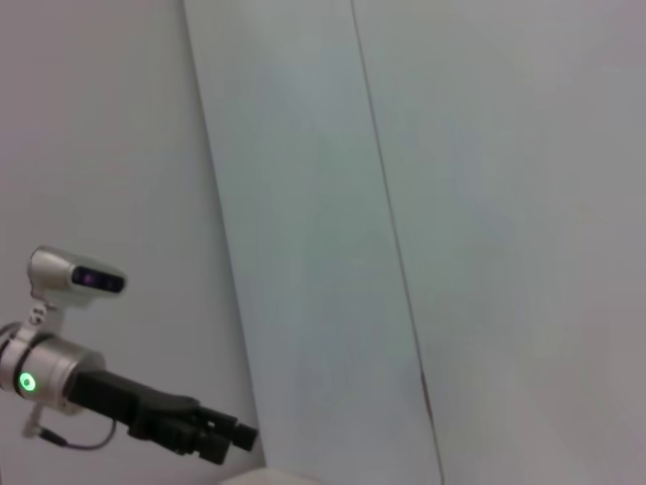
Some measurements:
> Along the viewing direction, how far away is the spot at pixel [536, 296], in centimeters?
The spot at pixel [536, 296] sits about 46.5 cm away.
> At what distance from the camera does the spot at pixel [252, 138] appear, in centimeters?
Around 80.8 cm.
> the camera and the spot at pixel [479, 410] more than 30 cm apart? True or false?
true
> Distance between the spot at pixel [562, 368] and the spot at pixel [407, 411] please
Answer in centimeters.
19.9 cm
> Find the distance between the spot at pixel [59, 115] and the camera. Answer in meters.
Looks like 0.856 m.
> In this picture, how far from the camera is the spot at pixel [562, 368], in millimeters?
456 mm from the camera.
